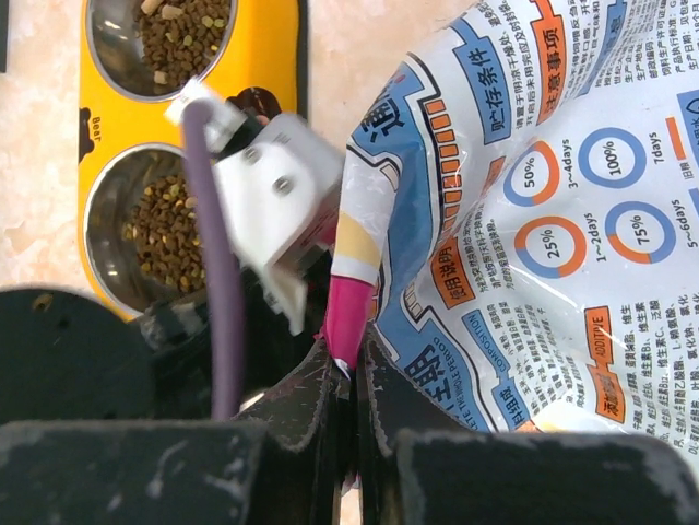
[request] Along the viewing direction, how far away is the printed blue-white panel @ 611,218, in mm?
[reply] 199 mm
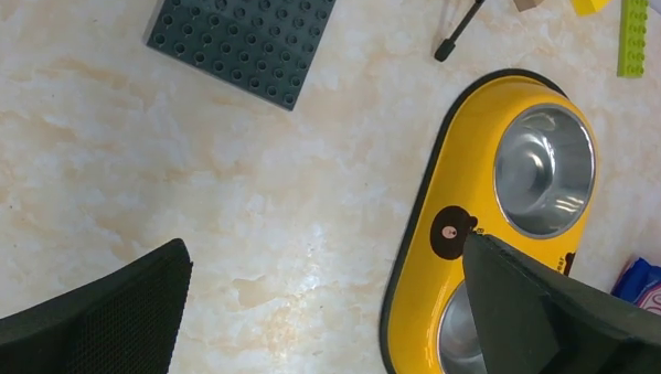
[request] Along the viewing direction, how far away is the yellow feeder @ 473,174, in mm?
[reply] 459 mm
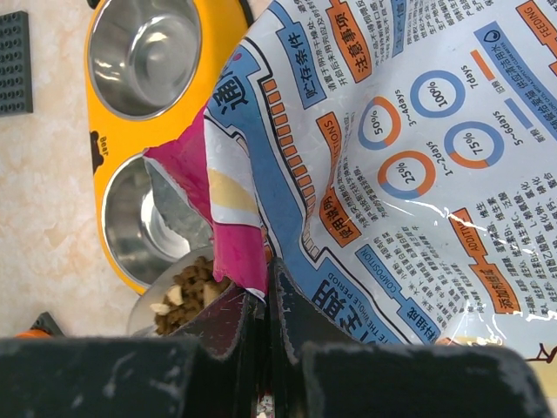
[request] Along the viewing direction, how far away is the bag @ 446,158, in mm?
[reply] 198 mm
